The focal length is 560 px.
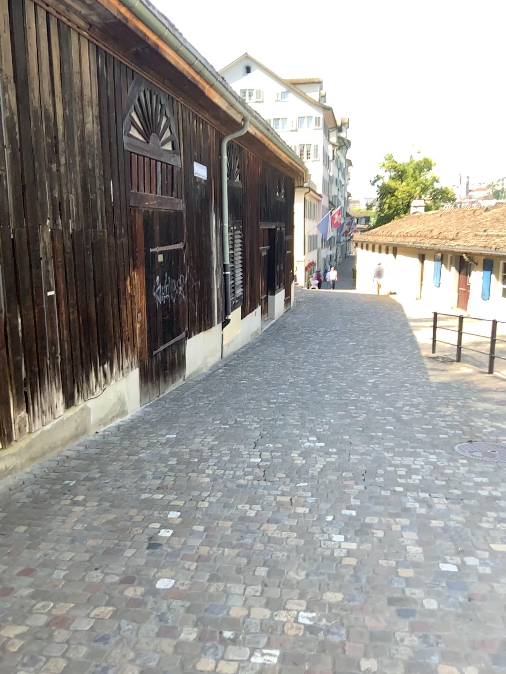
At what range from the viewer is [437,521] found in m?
3.74

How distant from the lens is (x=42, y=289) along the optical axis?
487 centimetres

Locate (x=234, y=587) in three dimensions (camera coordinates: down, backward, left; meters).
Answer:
(1.31, -2.91, 0.10)

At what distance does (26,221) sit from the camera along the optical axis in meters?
4.64

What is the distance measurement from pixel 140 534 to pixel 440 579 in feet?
5.89

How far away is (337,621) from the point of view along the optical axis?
2.59m

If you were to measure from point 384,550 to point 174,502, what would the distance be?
155 centimetres

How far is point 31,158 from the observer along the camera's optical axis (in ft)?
15.5

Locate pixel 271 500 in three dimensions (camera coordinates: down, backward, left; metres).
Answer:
(1.22, -4.14, -0.13)

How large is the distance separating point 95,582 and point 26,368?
230cm

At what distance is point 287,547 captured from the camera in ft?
11.1

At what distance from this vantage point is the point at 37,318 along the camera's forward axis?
4.82 m

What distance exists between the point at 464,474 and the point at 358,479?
92 centimetres

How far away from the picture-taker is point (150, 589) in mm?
2873

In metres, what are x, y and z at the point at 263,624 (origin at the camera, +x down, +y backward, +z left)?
(1.33, -2.58, -0.04)

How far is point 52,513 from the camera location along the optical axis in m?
3.86

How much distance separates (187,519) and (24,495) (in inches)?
52.3
